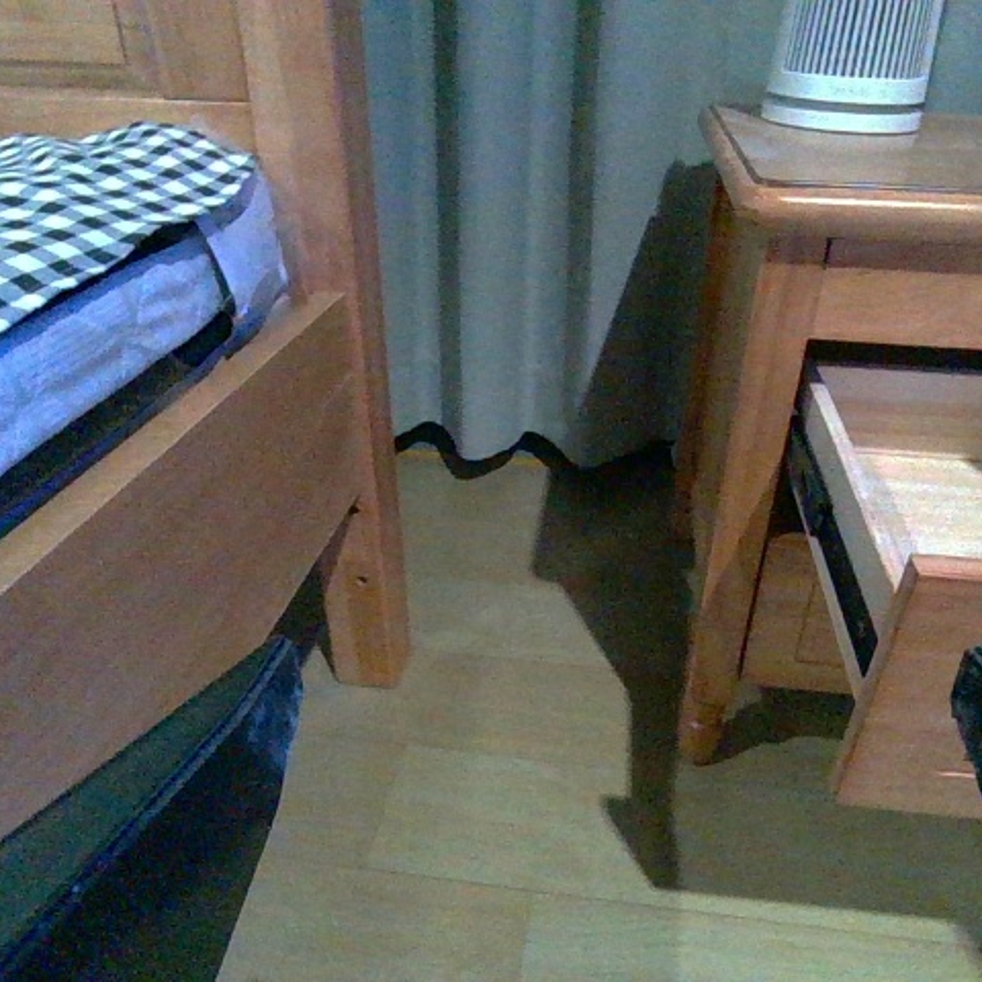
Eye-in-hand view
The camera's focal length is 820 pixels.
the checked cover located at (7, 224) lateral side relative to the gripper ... left
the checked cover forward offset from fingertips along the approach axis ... 29.1 centimetres
